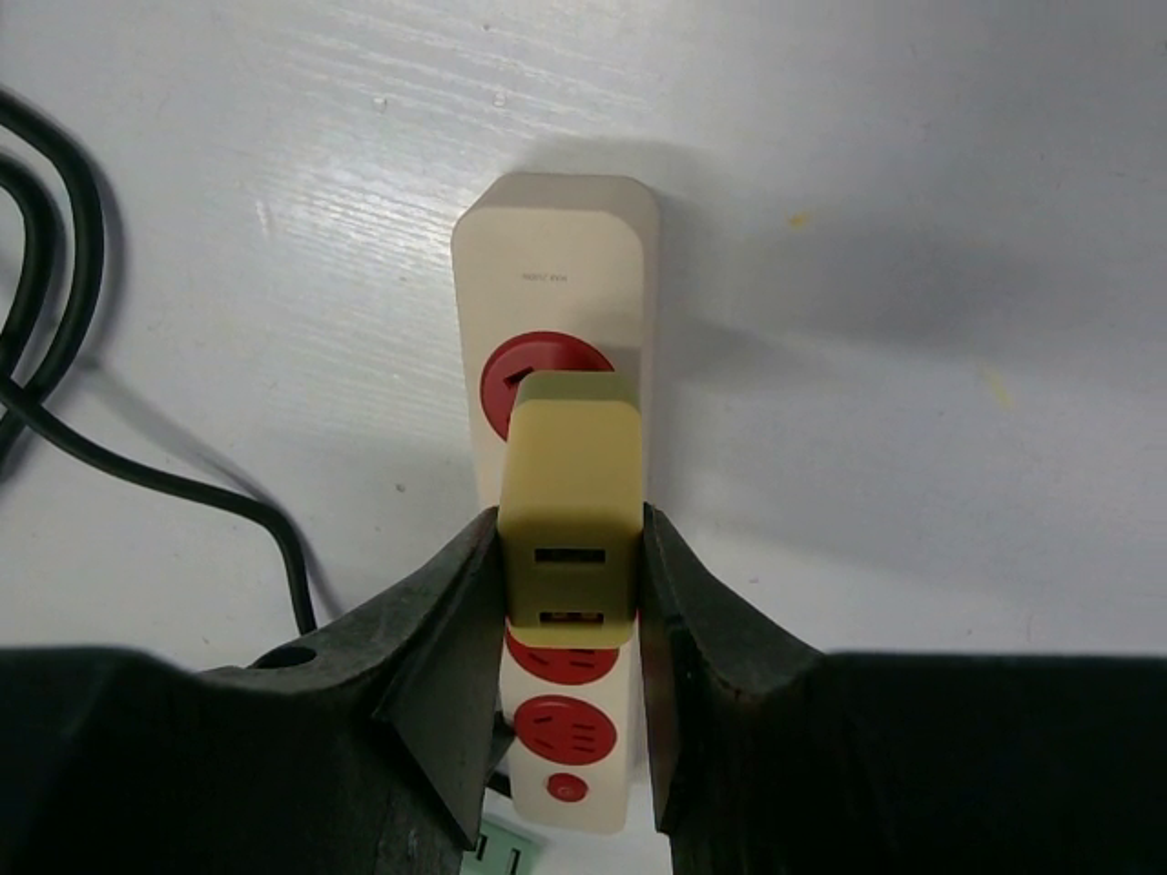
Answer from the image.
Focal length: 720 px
Operator: Figure out the length of the yellow plug. Use a full sentence.
Robot: Physically, the yellow plug is about 5.8cm in length.
Operator: Quick check: the yellow plug wider than 6cm? True or false?
Robot: false
Operator: In terms of distance to the camera, which is greater: the red end socket at pixel [540, 350] or the yellow plug? Use a full sentence.
Robot: As for the red end socket at pixel [540, 350] and the yellow plug, the farther away is the red end socket.
